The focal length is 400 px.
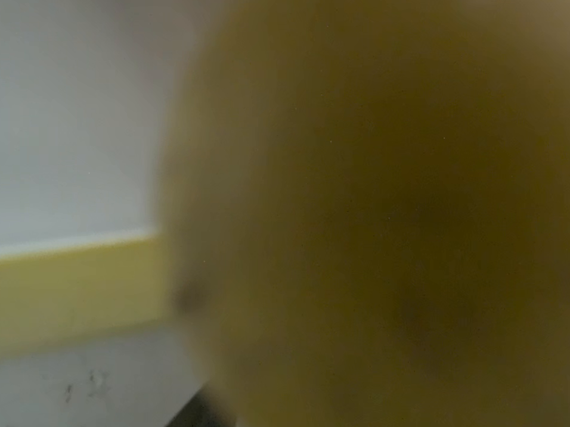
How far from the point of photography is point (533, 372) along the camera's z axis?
0.391ft

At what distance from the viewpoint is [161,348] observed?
0.414ft

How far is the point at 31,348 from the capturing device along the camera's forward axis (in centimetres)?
12.5

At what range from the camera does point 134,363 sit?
0.411 ft

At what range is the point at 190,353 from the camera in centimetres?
12.5

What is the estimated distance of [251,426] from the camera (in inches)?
4.70
